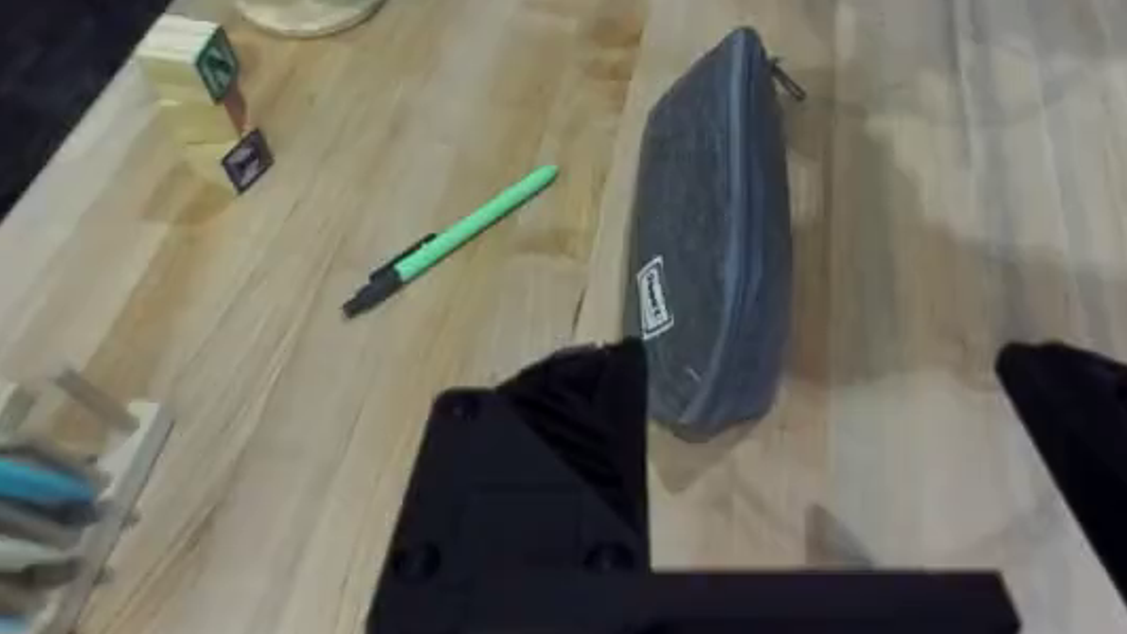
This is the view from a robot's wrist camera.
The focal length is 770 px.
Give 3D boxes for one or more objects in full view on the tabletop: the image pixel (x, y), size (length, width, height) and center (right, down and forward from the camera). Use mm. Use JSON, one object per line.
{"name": "gray pencil case", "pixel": [710, 270], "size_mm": [191, 74, 96], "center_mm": [71, -39, 380]}

